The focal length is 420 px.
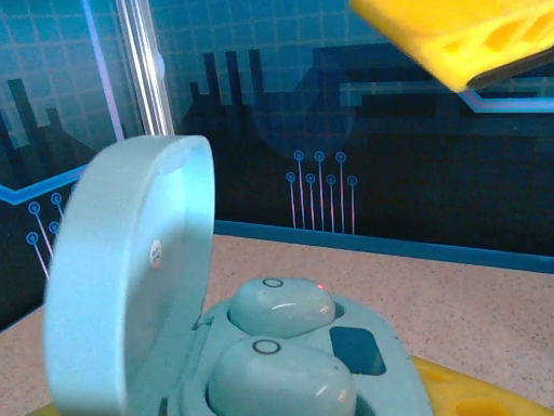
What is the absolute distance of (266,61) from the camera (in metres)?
0.665

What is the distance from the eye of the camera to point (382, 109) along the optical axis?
0.615m

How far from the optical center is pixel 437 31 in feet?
0.223

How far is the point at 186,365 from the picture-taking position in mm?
67

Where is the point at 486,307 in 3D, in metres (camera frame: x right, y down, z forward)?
(0.250, 0.118, 0.486)

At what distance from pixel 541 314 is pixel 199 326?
50.8 cm

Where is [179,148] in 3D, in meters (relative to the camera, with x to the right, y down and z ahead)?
(-0.015, -0.009, 0.065)

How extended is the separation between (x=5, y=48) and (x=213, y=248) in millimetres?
395

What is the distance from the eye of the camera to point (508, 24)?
74 mm

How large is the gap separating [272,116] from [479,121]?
12.38 inches

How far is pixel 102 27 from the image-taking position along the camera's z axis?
684 millimetres

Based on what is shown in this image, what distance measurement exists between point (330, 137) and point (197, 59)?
10.24 inches

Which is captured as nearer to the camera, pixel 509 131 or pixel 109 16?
pixel 509 131

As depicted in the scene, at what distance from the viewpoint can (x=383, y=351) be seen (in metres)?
0.071

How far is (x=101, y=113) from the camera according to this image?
69.7cm

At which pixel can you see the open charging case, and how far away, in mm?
(395, 406), 57 mm

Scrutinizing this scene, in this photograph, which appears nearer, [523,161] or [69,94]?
[523,161]

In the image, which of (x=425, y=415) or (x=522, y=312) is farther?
(x=522, y=312)
